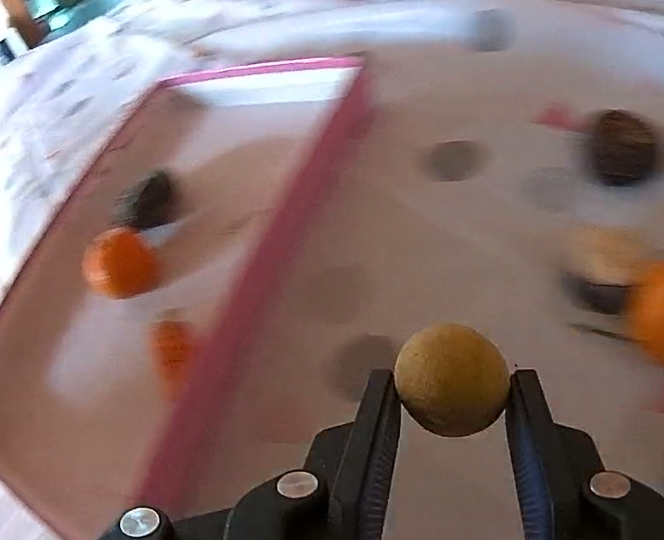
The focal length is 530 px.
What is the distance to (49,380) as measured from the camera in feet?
0.910

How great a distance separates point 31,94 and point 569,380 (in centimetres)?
74.6

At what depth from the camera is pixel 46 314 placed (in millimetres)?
312

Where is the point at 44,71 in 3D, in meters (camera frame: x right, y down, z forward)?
(-0.448, -0.280, 0.663)

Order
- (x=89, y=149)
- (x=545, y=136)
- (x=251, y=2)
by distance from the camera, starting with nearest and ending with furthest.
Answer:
(x=545, y=136) < (x=89, y=149) < (x=251, y=2)

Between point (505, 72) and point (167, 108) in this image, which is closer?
point (505, 72)

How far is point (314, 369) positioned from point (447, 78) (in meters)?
0.197

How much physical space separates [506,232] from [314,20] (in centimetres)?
26.2

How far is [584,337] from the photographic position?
189 millimetres

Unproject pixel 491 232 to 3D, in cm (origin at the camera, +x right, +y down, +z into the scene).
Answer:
(7.3, -1.7, 23.2)

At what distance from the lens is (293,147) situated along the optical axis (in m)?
0.311

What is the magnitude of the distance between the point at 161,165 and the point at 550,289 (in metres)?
0.275

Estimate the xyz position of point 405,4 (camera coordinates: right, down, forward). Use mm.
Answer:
(46, -193, 345)

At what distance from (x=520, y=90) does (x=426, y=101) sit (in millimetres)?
57

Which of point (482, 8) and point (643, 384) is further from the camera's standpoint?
point (482, 8)

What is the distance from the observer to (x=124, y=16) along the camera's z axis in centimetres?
66.7

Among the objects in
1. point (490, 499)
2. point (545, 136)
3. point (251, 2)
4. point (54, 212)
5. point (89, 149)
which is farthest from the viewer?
point (251, 2)

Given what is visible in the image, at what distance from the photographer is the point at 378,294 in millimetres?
233

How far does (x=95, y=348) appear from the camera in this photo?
0.276 meters

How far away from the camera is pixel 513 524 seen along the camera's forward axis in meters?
0.160

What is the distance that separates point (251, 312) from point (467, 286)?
0.322 feet

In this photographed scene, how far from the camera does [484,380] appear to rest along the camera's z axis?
10.3 centimetres

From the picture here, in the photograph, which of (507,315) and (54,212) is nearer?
(507,315)
